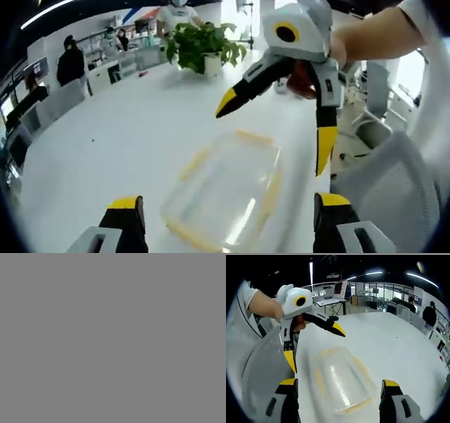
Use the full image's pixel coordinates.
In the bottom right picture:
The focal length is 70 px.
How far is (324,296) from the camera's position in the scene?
479.8 centimetres

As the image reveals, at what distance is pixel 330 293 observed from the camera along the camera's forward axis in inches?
186.43

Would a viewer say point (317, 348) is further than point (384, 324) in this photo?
No

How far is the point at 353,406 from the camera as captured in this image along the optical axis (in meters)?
0.149

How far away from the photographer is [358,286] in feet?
14.942

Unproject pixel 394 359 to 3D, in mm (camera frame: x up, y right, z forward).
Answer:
(-65, 249, 255)

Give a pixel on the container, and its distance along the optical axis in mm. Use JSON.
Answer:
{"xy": [343, 383], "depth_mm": 211}

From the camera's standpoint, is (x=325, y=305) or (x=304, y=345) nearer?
(x=304, y=345)

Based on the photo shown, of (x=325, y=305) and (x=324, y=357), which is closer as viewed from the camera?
(x=324, y=357)

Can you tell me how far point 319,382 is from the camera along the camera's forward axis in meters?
0.217

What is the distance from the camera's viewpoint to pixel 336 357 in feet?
0.969

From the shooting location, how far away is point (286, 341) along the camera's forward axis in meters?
0.133

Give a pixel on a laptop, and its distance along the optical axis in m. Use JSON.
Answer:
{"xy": [341, 290], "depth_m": 0.643}

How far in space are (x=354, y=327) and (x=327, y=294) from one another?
5774mm

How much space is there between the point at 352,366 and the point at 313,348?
20.5 centimetres

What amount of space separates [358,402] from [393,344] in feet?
1.115

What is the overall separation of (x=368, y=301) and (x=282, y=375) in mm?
5345

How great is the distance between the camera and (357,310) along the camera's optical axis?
3.369 meters

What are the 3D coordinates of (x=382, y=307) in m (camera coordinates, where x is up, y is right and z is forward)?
(2.499, 2.990, 3.892)
